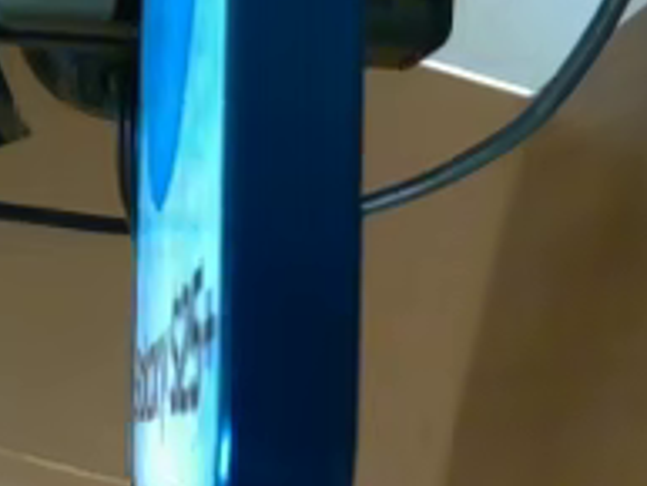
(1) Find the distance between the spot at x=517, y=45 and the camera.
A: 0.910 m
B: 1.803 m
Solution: A: 0.910 m
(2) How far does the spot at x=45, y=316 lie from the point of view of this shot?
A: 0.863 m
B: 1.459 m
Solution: A: 0.863 m
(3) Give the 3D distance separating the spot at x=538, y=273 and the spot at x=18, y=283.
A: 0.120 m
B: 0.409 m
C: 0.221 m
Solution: B: 0.409 m
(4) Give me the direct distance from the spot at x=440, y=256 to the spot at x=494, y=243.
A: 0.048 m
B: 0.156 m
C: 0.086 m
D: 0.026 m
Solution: A: 0.048 m
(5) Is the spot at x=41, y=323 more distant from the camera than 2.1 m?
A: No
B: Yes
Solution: A: No
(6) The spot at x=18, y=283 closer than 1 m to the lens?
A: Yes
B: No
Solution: A: Yes
